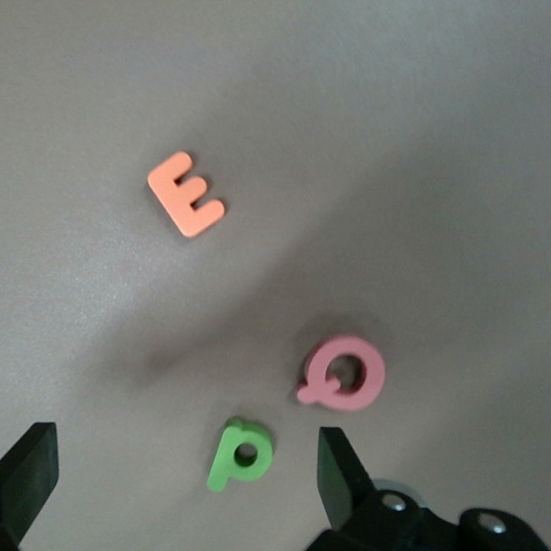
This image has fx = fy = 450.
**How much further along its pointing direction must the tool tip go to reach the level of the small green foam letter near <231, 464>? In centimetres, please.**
3.1 cm.

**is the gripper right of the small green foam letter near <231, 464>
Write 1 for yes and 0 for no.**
0

